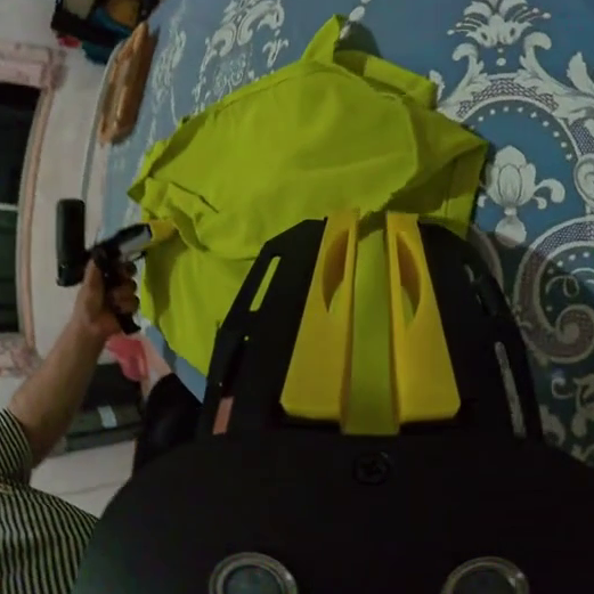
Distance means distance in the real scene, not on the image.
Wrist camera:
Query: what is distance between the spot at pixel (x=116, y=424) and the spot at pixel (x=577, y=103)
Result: 177.6 inches
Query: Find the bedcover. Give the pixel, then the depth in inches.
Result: (x=552, y=42), 5.3 inches
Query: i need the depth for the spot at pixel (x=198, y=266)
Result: 21.1 inches
